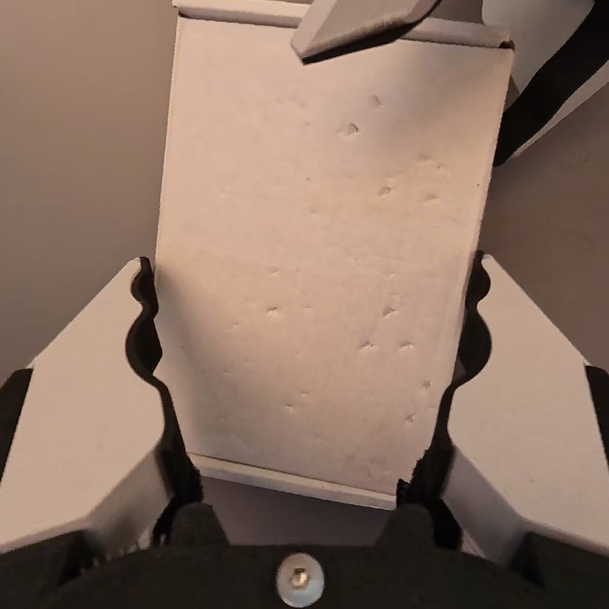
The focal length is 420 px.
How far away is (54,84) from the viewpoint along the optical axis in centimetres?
17.7

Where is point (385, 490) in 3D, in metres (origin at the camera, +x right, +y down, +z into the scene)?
(0.028, 0.064, 0.145)

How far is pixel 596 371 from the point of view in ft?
0.273

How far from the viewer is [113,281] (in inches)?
4.52

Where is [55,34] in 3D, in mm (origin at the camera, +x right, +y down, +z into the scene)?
(-103, -113, 173)

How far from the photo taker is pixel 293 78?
12.7cm

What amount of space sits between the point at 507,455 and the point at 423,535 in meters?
0.021

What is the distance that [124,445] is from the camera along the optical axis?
0.238ft

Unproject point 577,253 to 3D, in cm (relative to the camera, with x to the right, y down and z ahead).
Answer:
(13.8, -2.5, 20.6)

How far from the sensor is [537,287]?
0.682 feet

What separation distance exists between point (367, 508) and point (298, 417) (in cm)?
11.0

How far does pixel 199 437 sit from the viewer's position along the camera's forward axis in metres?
0.151

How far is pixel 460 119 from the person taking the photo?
0.402 feet

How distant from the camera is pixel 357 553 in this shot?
54 mm
